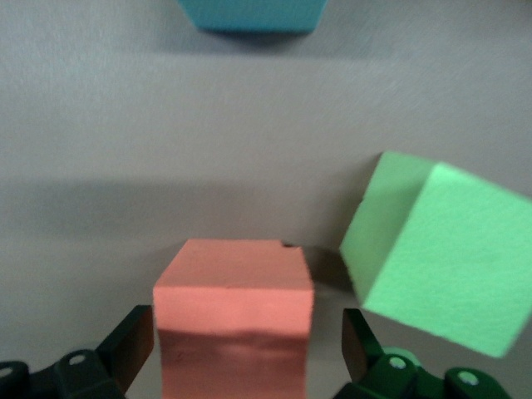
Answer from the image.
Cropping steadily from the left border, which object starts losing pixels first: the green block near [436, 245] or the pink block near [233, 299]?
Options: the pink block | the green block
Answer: the pink block
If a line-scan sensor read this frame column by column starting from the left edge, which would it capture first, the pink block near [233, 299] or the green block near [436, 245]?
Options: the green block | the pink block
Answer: the pink block
